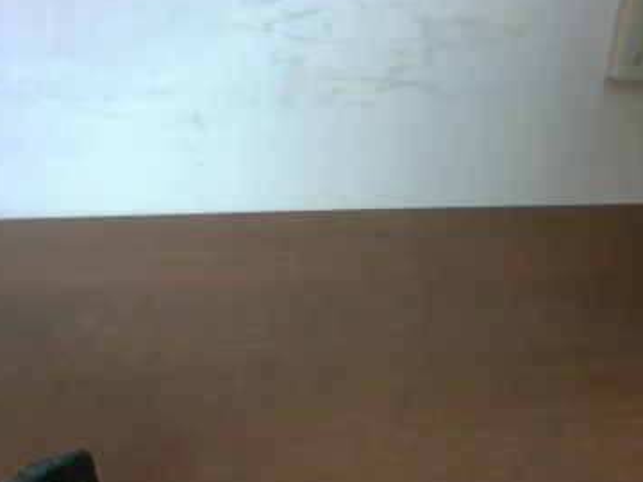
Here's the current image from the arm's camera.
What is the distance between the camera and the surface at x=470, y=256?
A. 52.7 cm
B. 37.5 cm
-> A
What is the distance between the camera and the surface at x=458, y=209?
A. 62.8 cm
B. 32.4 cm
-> A
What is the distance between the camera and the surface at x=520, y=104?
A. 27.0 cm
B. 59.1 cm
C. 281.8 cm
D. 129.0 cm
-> B
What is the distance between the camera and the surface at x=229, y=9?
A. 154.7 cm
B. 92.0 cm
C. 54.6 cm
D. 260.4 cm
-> C
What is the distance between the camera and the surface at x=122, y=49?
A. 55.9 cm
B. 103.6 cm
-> A
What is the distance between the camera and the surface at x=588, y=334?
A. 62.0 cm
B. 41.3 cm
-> B
